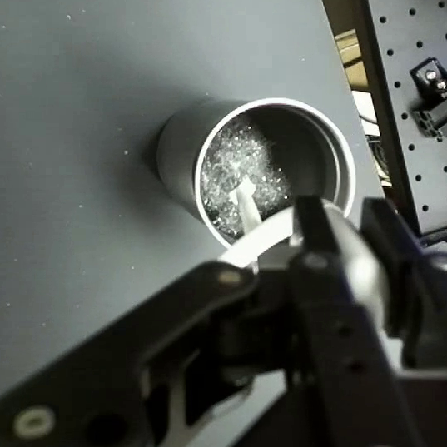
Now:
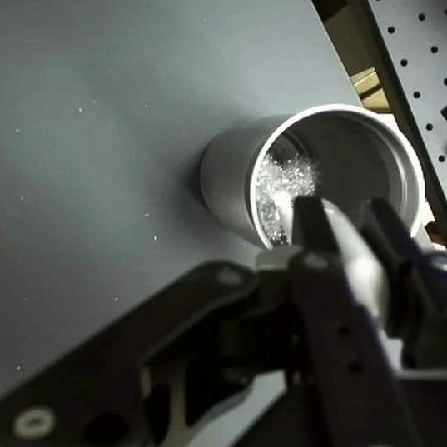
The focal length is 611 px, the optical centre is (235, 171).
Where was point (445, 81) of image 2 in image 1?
[418, 44]
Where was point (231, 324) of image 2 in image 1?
on the gripper
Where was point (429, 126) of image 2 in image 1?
[397, 84]
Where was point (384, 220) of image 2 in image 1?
on the gripper
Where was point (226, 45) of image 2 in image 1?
out of view
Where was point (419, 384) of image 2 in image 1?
on the gripper
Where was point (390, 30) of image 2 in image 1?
out of view
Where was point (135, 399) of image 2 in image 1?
on the gripper
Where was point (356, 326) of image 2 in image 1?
on the gripper
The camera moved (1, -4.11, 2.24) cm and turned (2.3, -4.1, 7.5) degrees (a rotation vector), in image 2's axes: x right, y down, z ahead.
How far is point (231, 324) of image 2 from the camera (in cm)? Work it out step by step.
Same point in image 1: it moves with the camera, so can't triangulate
Estimated depth ≈ 11.5 cm
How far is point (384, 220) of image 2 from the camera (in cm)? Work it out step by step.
Same point in image 1: it moves with the camera, so can't triangulate
Estimated depth ≈ 15.3 cm
